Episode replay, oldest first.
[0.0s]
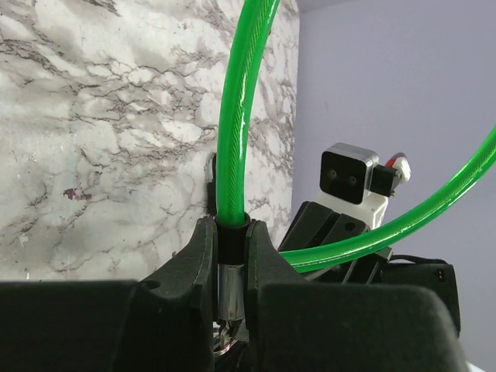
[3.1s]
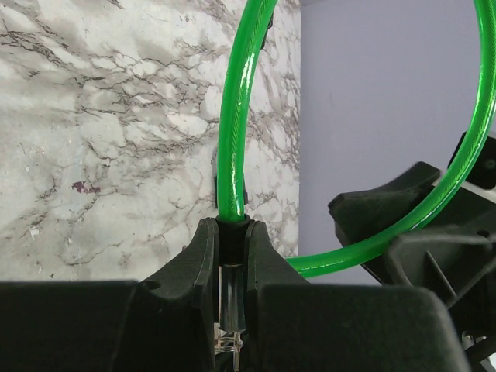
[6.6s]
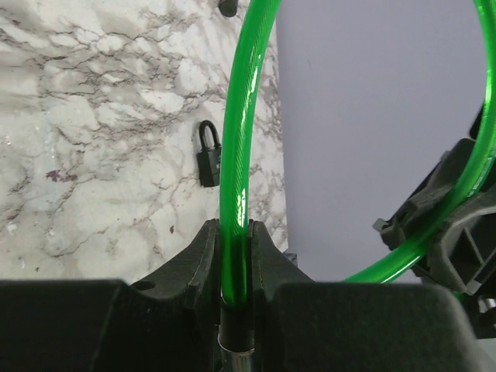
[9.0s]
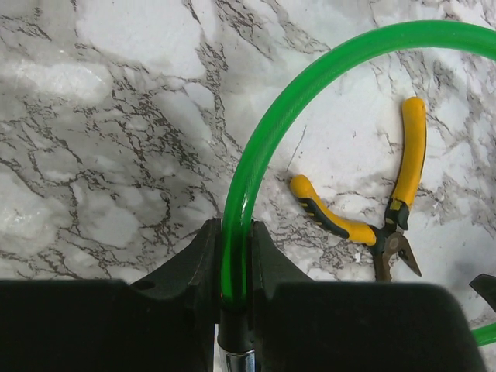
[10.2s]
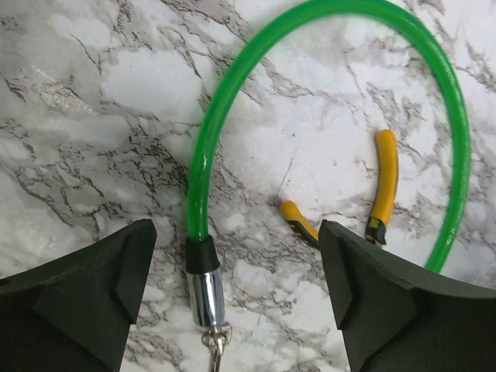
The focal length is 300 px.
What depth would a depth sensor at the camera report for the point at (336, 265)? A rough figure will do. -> Around 122 mm.
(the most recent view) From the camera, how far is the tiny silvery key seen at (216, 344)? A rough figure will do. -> Around 222 mm.
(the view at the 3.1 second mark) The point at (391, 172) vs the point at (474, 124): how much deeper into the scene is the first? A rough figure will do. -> Around 513 mm.
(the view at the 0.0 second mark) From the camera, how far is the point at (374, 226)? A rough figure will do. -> Around 245 mm.
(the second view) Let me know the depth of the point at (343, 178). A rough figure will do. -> Around 747 mm.
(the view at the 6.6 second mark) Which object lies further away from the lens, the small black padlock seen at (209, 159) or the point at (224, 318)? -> The small black padlock seen at (209, 159).
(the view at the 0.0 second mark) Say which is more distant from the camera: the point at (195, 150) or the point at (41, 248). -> The point at (195, 150).
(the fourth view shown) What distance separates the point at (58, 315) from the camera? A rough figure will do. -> Around 32 mm.
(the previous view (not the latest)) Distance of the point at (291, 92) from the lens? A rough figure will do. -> Around 121 mm.
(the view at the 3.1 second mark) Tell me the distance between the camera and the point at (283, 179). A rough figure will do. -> Around 669 mm.
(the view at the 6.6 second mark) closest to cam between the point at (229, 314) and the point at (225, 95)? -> The point at (229, 314).
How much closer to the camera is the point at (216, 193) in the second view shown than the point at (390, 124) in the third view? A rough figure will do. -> 262 mm.
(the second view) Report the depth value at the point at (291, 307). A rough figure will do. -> Around 32 mm.
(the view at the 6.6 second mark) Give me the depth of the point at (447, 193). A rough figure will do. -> Around 186 mm.
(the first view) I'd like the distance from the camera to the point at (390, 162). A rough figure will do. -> Around 251 mm.
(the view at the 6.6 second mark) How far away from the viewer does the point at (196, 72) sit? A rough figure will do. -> Around 415 mm.
